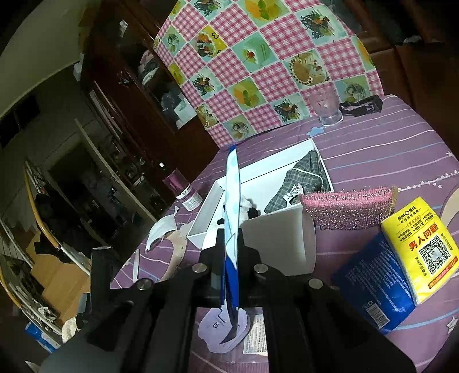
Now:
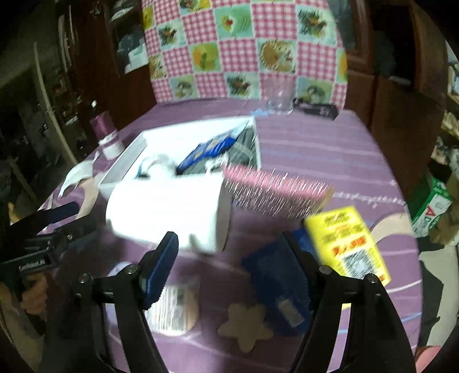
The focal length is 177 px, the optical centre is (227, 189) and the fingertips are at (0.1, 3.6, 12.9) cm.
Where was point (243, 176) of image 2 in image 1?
[320, 201]
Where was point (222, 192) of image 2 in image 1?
[304, 219]
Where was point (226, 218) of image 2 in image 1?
[313, 242]
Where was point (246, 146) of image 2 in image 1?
[315, 171]
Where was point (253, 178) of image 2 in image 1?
[328, 200]
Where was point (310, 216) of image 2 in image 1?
[385, 219]
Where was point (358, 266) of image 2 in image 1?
[434, 254]
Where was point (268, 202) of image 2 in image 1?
[346, 217]
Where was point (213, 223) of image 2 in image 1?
[302, 249]
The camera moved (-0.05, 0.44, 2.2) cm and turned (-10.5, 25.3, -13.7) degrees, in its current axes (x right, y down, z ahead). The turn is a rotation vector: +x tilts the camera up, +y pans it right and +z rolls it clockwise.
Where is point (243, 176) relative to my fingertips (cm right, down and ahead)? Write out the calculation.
Match in image 1: (320, 201)
Lens distortion: too large to triangulate
Depth by eye ≈ 15.0 cm
Right of the camera = (x - centre x) × depth / focal length = (243 - 227) × 15.0 / 177 = 1.4 cm
Down from the camera = (y - centre y) × depth / focal length = (176 - 189) × 15.0 / 177 = -1.1 cm
From the fingertips = (right, down, depth) - fingertips = (1.4, -1.1, 15.0) - (0.1, 3.6, 12.9) = (1.3, -4.7, 2.1) cm
Between the fingers? no
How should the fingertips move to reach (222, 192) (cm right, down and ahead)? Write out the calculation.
Match in image 1: (304, 219)
Lens distortion: small
With the camera's turn undone = (304, 219) rotated by (10.5, -25.3, 13.7) degrees = (217, 192)
Parallax in x = 217 - 222 = -5 px, too small to triangulate
Depth by eye ≈ 16.6 cm
Right of the camera = (x - centre x) × depth / focal length = (222 - 227) × 16.6 / 177 = -0.5 cm
Down from the camera = (y - centre y) × depth / focal length = (192 - 189) × 16.6 / 177 = 0.3 cm
From the fingertips = (right, down, depth) - fingertips = (-0.5, 0.3, 16.6) - (0.1, 3.6, 12.9) = (-0.6, -3.3, 3.7) cm
Between the fingers? no
